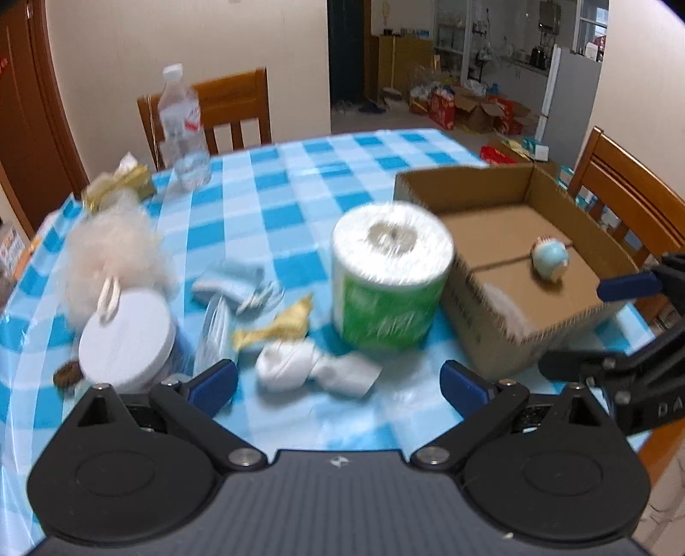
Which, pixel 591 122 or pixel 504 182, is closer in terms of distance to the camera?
pixel 504 182

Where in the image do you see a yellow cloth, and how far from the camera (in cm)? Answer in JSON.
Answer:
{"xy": [278, 325], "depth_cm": 27.6}

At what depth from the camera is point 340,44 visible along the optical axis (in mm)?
3047

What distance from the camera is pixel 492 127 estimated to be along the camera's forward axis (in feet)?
9.185

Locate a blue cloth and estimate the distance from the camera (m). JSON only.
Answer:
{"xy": [229, 282], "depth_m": 0.315}

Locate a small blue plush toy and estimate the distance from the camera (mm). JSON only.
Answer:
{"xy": [550, 258], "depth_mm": 309}

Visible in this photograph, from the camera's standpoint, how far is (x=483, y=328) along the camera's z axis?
0.818 ft

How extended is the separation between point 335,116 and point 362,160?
284.1 centimetres

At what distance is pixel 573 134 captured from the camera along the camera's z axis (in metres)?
1.516

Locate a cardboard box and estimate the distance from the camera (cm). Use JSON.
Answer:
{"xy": [557, 201], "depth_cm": 38.6}

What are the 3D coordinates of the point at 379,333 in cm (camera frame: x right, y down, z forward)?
(3.4, 3.9, 26.7)

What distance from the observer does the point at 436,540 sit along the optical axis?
0.122 ft

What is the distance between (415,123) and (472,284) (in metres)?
3.170

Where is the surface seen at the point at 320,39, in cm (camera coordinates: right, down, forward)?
(-12.3, -158.1, 158.5)

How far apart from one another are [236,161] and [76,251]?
1.291 ft

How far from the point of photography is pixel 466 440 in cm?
6.5

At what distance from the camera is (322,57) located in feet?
5.510

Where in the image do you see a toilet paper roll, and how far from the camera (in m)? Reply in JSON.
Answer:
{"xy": [390, 274], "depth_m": 0.224}

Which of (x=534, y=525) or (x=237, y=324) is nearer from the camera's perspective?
(x=534, y=525)

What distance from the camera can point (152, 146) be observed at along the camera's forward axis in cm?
76.6

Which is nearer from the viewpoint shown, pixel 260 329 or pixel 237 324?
pixel 260 329

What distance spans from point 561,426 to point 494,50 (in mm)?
5006

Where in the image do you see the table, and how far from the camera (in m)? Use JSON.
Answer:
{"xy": [300, 180], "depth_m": 0.513}
